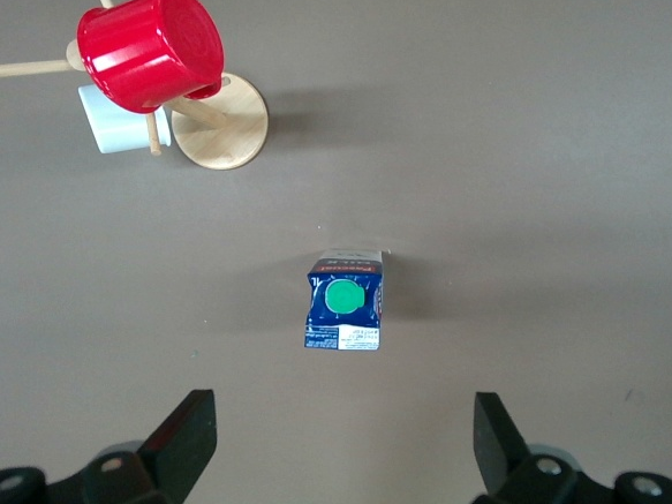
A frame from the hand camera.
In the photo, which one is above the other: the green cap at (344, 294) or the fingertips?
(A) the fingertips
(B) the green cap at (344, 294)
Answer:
(B) the green cap at (344, 294)
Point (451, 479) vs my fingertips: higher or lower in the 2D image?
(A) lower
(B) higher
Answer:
(A) lower
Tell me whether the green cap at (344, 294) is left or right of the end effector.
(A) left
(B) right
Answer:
(A) left
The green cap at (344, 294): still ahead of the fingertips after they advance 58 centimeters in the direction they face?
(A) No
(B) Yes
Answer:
(A) No
